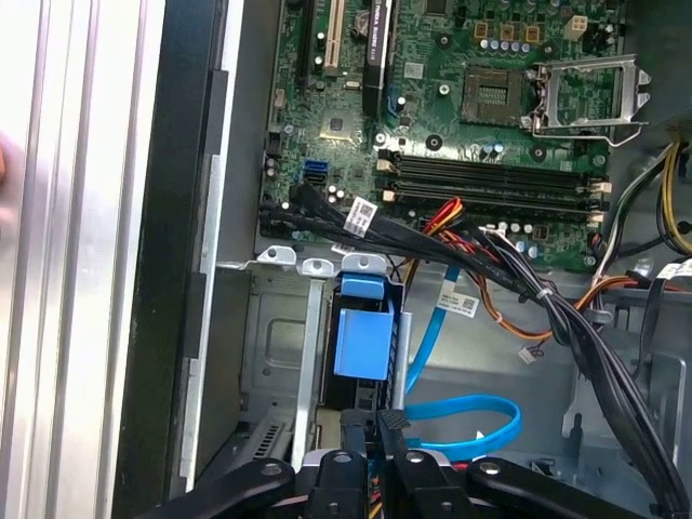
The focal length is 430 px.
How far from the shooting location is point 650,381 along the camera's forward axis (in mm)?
240

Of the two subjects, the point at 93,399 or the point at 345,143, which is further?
the point at 93,399

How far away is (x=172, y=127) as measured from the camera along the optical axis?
0.502ft

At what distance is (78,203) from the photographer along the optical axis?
334 mm

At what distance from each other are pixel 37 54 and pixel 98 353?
0.24 m

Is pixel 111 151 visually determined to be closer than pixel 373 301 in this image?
No

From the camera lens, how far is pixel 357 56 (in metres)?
0.31

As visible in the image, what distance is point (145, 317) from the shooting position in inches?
6.01

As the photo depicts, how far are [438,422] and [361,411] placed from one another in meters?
0.18

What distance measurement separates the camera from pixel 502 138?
12.04 inches

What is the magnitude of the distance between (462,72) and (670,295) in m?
0.20

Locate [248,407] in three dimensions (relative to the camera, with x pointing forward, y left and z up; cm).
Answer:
(32.0, 7.1, -10.7)

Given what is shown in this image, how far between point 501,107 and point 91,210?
12.56 inches

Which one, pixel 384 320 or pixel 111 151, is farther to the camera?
pixel 111 151

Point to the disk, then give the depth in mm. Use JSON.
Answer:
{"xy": [363, 336], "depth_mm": 168}

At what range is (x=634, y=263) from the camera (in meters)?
0.31

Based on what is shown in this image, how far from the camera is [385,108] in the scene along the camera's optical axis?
0.996ft

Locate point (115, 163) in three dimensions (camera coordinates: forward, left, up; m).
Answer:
(0.333, 0.179, 0.079)
